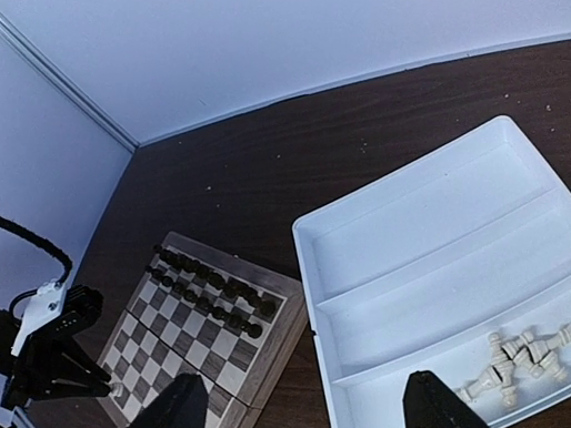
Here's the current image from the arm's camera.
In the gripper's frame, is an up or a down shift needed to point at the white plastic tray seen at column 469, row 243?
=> Down.
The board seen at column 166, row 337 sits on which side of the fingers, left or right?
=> Left.
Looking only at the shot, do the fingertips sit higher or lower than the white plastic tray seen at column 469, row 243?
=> Lower.
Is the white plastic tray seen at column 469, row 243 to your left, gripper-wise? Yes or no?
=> No.
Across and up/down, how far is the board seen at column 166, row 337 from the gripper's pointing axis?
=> 0.174 m to the left, 0.261 m down.
